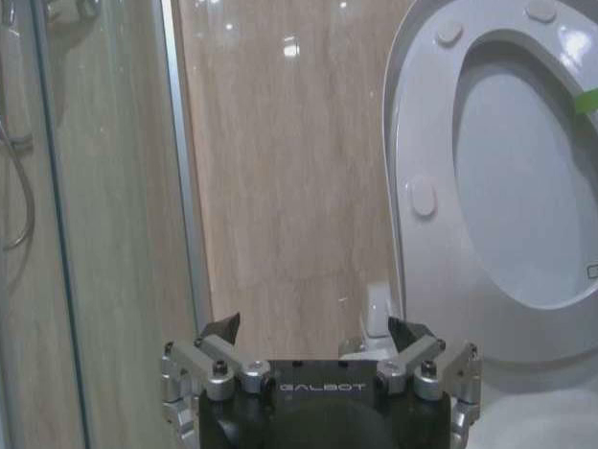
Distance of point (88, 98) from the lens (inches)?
Around 28.8 inches
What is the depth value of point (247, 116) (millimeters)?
Around 770 millimeters
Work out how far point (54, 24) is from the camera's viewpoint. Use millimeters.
Around 728 millimeters
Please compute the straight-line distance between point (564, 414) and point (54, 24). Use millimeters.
Around 1126 millimeters
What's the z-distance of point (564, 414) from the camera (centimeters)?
Around 40.8 centimeters
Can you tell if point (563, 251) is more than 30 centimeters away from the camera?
Yep
